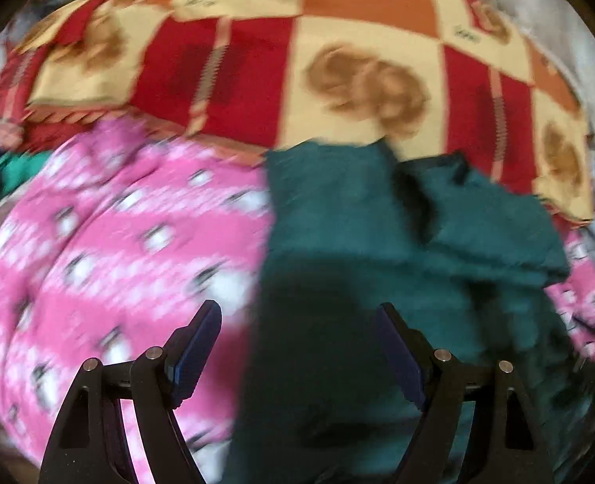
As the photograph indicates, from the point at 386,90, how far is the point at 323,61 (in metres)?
0.114

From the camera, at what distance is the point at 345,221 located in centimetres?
23.0

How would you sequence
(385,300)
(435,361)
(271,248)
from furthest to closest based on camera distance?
(271,248)
(385,300)
(435,361)

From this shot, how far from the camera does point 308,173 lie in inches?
10.58

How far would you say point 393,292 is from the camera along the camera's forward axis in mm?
187

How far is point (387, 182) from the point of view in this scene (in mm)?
286

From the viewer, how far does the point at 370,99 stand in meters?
0.327

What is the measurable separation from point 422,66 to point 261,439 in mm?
517

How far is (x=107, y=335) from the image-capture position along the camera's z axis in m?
0.152

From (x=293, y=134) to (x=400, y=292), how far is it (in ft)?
0.926

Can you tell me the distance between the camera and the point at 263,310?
0.168 meters

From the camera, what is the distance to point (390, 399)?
0.128 metres

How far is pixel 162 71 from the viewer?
0.921 feet

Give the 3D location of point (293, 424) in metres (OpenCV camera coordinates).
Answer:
(-0.002, 0.108, 0.115)

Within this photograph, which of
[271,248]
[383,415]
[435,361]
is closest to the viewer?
[435,361]

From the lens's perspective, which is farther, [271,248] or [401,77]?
[401,77]

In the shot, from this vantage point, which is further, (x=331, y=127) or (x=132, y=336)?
(x=331, y=127)

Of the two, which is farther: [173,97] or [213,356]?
[173,97]

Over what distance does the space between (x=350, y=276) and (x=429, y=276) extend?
0.078 meters

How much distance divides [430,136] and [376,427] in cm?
40.3

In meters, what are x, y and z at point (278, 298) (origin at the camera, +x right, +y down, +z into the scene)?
(-0.014, 0.042, 0.175)

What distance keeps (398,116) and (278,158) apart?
0.704 ft

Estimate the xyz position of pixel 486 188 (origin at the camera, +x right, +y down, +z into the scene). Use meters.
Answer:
(0.330, -0.096, 0.323)
